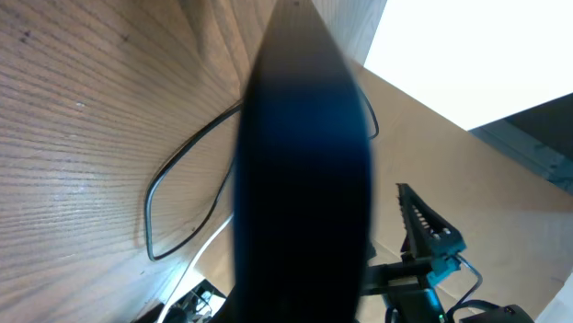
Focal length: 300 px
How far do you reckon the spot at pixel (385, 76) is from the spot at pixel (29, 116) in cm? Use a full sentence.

distance from the spot at pixel (385, 76) to the spot at pixel (29, 116) is roughly 92.5 centimeters

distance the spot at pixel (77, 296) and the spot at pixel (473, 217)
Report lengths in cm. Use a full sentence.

The segment joining the spot at pixel (77, 296) and the spot at pixel (473, 217) has a length of 89.8 centimeters.

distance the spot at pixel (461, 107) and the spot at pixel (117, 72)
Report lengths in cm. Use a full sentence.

The distance of the spot at pixel (461, 107) from the spot at pixel (117, 72) is about 84.3 centimeters.

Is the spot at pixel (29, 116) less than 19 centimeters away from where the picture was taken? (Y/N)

Y

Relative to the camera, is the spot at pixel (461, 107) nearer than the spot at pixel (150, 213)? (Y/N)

N

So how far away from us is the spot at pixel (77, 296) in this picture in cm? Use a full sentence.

The spot at pixel (77, 296) appears at a camera distance of 25.1 centimeters.

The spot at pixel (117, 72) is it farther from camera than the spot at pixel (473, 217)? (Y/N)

N

